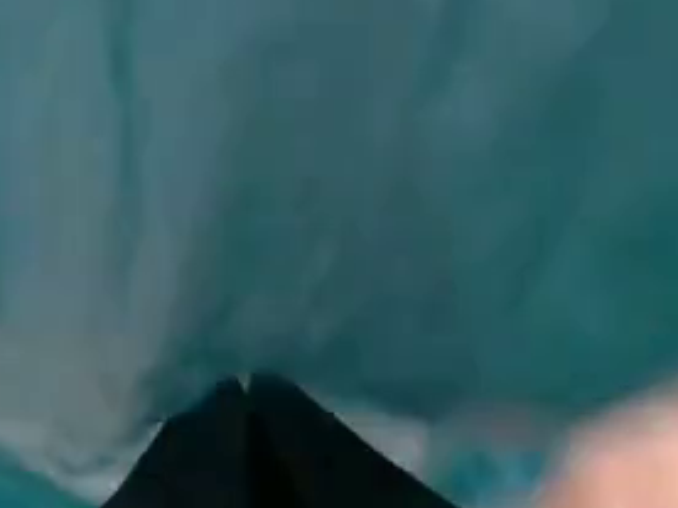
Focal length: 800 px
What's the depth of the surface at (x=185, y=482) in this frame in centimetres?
7.0 cm
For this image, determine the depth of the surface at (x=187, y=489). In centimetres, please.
6.9 cm
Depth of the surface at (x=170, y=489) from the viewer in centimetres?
6.8 cm
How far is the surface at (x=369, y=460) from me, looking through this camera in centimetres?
7.8 cm
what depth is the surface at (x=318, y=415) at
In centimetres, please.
9.0 cm
